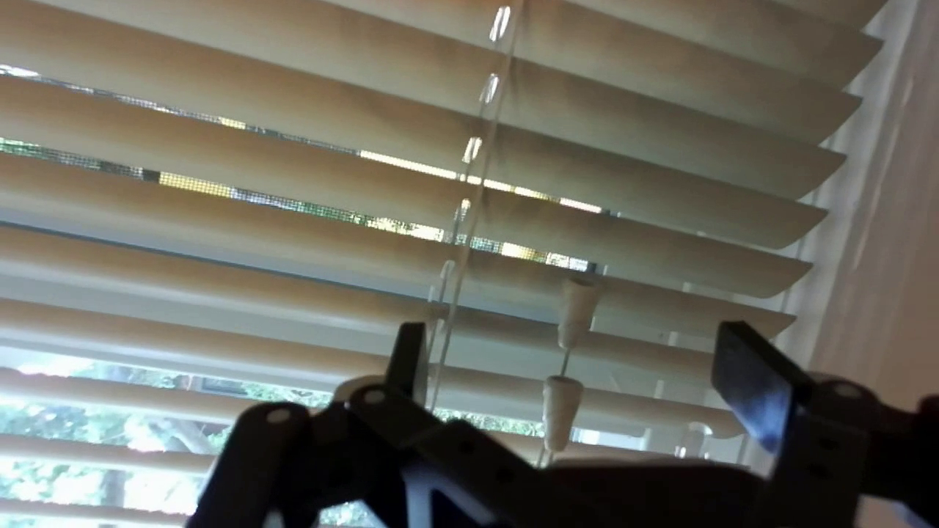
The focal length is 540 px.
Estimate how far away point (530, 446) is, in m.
0.20
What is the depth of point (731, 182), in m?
0.19
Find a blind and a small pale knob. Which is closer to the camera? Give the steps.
Blind: at (497, 149), depth ≈ 17.2 cm
Small pale knob: at (562, 387), depth ≈ 19.4 cm
Depths: 17.2 < 19.4
Closer to the camera: blind
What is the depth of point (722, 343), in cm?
15.7
